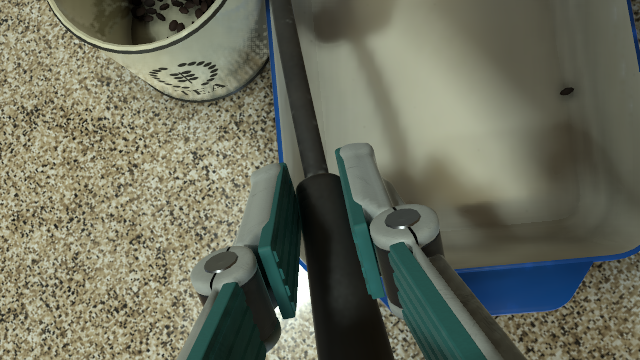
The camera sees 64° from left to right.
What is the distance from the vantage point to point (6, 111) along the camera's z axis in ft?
1.33

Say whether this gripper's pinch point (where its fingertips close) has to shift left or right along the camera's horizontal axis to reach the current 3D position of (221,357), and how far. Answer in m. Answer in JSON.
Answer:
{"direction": "left", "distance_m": 0.020}

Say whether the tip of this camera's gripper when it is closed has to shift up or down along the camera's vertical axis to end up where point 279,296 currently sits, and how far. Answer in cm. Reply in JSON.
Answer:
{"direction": "down", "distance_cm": 2.3}

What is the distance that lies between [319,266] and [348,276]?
0.01m

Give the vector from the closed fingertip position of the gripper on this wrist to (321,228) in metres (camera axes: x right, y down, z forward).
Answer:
(0.001, 0.008, 0.005)

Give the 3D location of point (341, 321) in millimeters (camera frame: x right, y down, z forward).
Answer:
(7, 45, 164)

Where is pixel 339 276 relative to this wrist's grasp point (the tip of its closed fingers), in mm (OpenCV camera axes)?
(7, 23, -3)

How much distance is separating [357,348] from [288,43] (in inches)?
4.77

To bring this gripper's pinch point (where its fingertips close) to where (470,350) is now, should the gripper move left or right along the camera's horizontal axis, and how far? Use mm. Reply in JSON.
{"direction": "right", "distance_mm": 25}

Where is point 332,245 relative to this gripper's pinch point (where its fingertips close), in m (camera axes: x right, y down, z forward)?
(0.004, 0.014, 0.002)

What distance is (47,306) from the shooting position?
15.14 inches

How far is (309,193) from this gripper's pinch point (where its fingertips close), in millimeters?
12

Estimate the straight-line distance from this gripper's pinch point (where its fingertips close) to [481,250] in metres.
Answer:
0.19

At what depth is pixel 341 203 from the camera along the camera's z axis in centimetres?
18.1

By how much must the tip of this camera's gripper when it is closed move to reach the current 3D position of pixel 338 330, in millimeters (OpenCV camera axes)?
(6, 39, -9)

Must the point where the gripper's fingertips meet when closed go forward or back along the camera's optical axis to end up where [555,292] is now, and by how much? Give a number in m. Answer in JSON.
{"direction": "forward", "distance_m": 0.117}

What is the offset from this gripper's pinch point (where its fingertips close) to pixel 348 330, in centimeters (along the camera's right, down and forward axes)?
(0.9, 3.9, -1.0)

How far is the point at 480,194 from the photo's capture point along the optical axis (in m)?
0.35

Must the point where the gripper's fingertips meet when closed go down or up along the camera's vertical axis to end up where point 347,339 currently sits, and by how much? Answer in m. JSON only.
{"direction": "down", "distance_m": 0.042}

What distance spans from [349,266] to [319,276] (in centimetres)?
1.1
